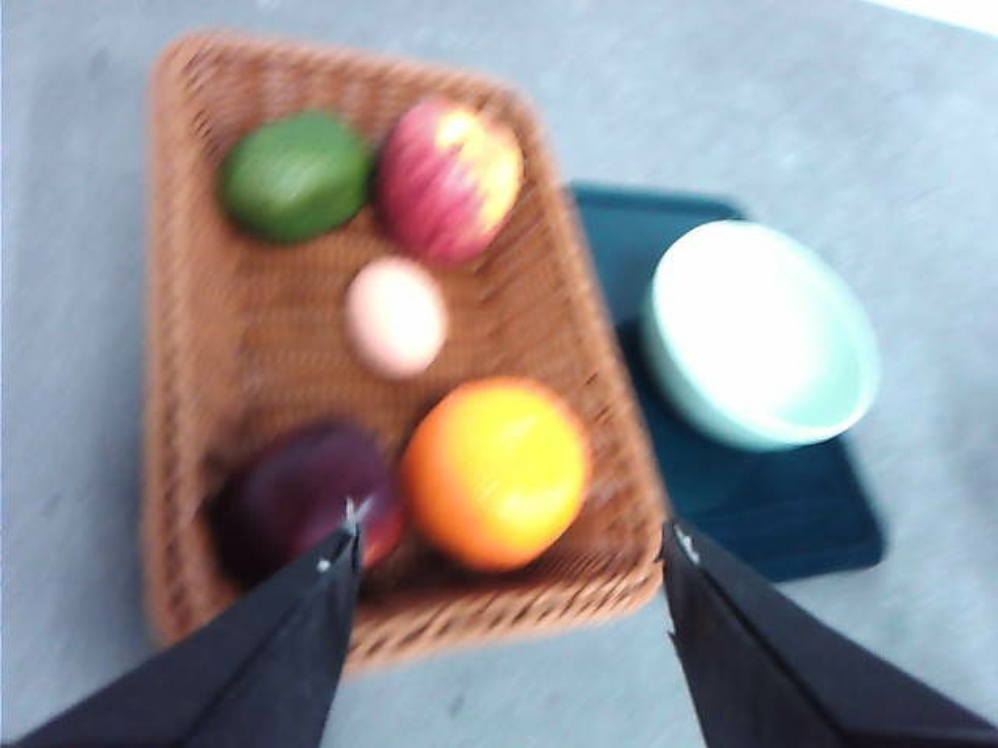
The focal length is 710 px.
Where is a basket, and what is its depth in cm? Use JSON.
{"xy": [186, 234], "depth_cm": 29.0}
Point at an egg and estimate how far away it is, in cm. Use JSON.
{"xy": [395, 317], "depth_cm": 32.7}
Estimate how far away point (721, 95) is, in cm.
61.5
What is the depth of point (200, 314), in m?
0.288
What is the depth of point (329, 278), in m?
0.366
